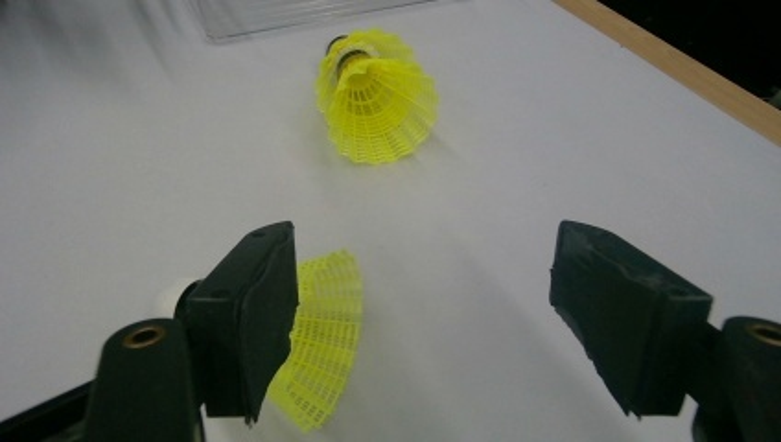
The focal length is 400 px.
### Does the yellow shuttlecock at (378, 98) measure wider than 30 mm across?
Yes

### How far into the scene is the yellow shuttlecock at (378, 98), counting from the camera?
Approximately 252 mm

